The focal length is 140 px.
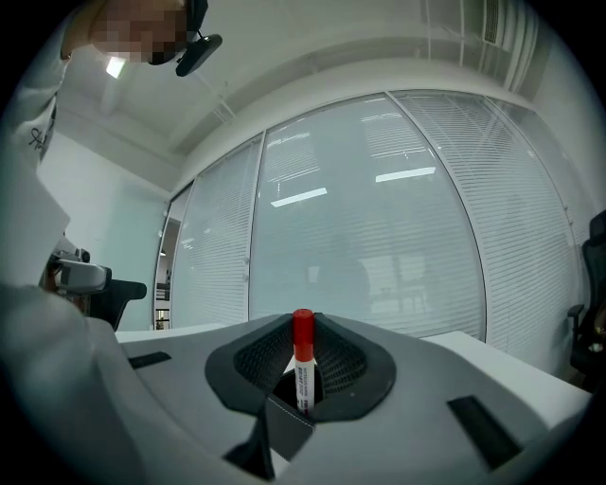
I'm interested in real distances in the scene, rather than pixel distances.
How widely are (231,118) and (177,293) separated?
2.369 metres

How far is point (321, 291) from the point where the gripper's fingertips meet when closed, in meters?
0.501

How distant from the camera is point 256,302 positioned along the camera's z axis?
0.680 metres

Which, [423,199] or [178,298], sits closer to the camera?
[423,199]

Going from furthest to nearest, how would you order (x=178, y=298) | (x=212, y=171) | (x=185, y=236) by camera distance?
(x=212, y=171)
(x=185, y=236)
(x=178, y=298)

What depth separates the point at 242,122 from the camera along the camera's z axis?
137.8 cm

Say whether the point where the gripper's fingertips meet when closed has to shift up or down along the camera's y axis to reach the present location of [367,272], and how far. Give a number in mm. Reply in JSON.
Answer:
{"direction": "down", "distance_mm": 64}

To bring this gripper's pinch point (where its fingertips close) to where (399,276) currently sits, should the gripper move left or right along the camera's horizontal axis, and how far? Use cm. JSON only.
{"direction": "right", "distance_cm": 37.0}

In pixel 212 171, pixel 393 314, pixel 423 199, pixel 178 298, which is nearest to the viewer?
pixel 393 314

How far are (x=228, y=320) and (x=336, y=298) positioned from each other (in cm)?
63.3

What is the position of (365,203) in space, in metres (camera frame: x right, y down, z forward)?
(0.279, -0.177, 0.597)

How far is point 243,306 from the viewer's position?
0.695 meters

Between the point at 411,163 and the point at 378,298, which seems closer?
the point at 378,298

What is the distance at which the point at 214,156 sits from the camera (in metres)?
1.362

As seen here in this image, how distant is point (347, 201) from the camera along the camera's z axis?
0.635 m

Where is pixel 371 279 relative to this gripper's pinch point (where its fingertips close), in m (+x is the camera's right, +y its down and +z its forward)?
(0.271, 0.091, 0.407)

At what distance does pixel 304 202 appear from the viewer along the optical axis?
0.723m

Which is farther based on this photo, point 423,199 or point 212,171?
point 212,171

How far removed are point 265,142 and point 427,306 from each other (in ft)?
4.868

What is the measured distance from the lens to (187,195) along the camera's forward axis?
1578 mm

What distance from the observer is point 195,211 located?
3.972 feet

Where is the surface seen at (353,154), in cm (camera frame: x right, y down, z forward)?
(27.3, -48.0, 68.5)

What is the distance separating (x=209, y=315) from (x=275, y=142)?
1356 mm

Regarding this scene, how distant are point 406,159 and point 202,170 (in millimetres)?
1991

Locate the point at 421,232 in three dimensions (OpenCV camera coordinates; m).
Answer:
(0.473, -0.041, 0.475)

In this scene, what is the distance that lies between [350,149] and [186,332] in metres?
1.264

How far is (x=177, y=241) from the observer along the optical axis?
3.971 ft
